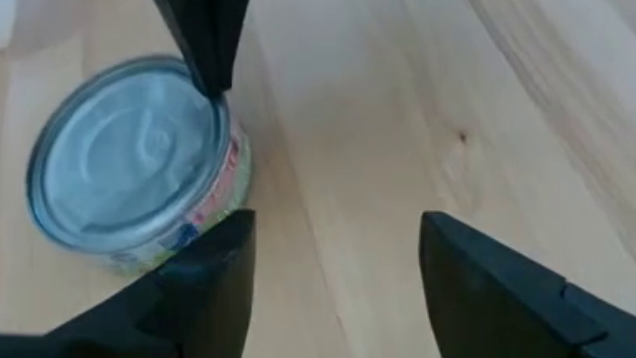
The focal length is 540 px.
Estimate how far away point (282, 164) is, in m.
0.22
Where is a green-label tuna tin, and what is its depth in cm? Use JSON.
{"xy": [139, 169], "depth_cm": 19.9}
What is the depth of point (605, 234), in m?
0.17
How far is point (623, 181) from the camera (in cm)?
17.7
